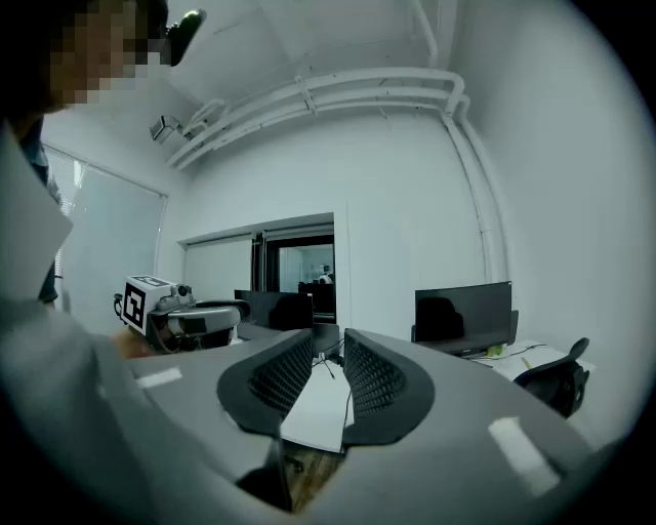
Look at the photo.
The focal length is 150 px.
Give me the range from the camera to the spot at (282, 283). 55.1 in
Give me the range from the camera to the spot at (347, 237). 42.3 in
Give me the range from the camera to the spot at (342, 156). 46.6 in
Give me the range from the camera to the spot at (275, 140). 55.7 in
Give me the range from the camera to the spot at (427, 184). 39.0 in
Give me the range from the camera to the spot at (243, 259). 57.4 in
